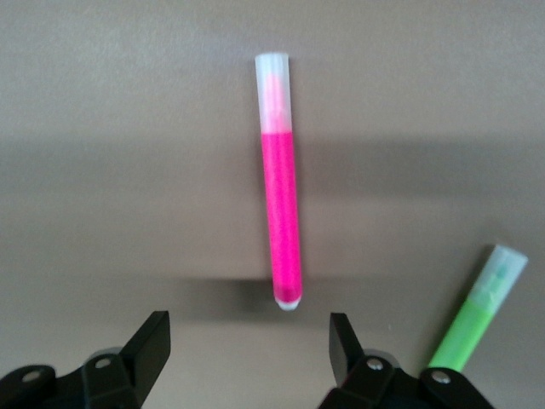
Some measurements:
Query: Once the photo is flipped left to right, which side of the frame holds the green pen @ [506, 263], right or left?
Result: left
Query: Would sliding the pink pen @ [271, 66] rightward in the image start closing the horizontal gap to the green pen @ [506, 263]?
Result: yes
